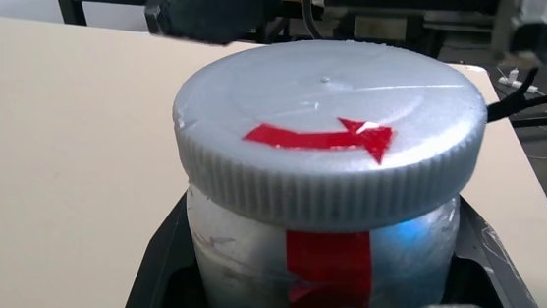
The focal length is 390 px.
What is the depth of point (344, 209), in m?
0.062
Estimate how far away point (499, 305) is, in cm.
6.9
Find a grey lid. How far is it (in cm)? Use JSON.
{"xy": [281, 95], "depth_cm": 7.8}
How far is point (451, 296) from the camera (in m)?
0.083
